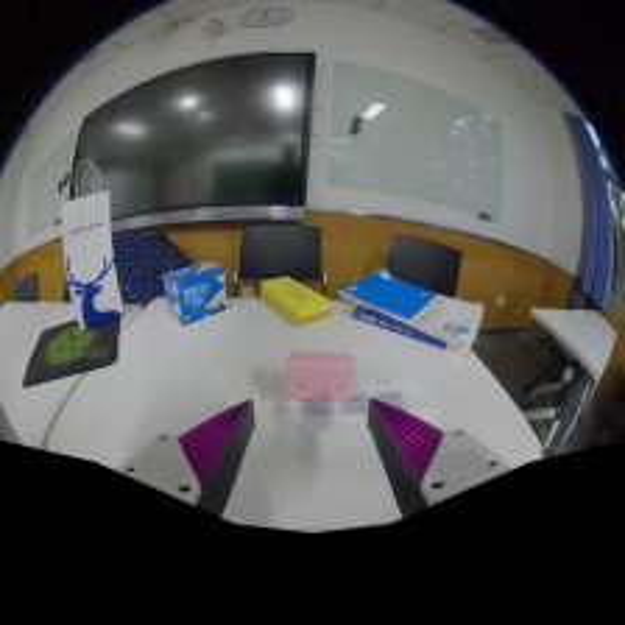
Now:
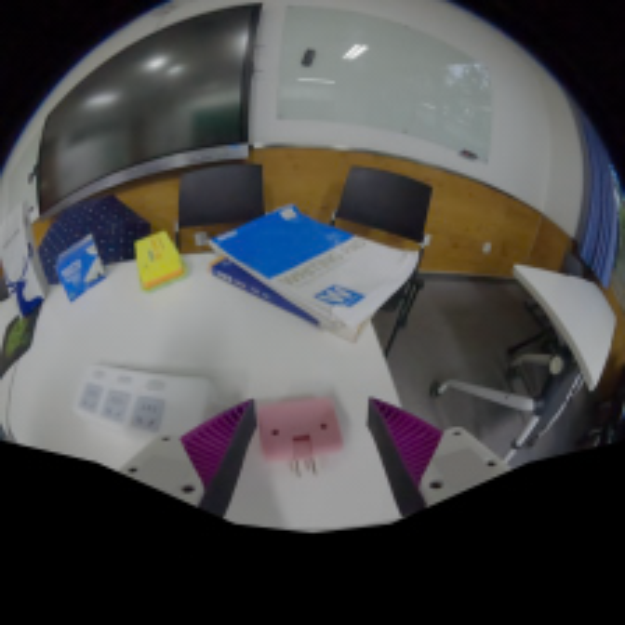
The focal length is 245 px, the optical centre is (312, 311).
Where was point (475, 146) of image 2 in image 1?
[490, 208]
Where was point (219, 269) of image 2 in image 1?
[361, 312]
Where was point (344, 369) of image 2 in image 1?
[469, 371]
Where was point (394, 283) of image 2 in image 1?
[476, 322]
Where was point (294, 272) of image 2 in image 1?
[418, 316]
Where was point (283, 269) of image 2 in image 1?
[410, 314]
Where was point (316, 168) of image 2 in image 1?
[360, 235]
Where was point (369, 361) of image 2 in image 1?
[478, 366]
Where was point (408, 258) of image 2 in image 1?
[476, 307]
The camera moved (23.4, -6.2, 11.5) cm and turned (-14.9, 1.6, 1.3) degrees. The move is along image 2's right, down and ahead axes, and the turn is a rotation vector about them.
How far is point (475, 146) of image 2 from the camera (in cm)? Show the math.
In image 1: (490, 208)
Lens distortion: too large to triangulate
Depth by eye ≈ 109.9 cm
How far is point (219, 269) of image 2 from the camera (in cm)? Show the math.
In image 1: (361, 312)
Lens distortion: too large to triangulate
Depth by eye ≈ 36.7 cm
